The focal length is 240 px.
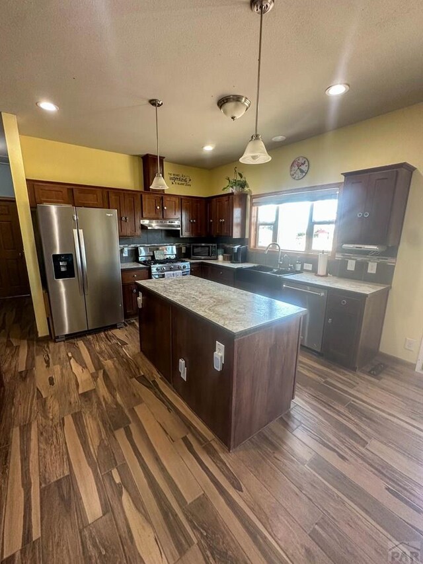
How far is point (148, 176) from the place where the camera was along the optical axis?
4207 mm

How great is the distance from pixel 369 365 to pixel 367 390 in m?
0.53

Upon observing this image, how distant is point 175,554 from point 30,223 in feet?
11.4

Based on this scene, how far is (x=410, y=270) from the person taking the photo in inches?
101

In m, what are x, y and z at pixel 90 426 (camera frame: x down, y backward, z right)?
(1.13, -1.85, -0.95)

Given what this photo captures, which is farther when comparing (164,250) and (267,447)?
(164,250)

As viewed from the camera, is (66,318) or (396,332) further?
(66,318)

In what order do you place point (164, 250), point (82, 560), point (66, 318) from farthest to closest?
point (164, 250) > point (66, 318) > point (82, 560)

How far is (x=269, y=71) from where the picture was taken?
1899 millimetres

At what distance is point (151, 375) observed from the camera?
2.48m

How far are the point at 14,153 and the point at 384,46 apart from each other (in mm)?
3695

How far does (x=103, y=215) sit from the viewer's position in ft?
10.8

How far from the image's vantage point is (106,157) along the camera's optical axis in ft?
13.0

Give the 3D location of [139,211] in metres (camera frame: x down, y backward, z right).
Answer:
(-1.26, -4.19, -1.27)

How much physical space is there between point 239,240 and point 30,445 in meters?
4.06

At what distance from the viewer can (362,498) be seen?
1.36 metres

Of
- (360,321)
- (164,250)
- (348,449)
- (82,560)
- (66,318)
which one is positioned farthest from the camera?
(164,250)

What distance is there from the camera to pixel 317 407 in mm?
2053

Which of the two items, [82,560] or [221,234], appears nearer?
[82,560]

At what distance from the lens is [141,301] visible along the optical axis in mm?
2621

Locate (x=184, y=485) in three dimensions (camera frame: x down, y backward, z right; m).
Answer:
(1.23, -1.42, -0.16)

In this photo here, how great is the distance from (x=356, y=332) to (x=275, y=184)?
101 inches

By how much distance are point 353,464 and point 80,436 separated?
6.31 ft
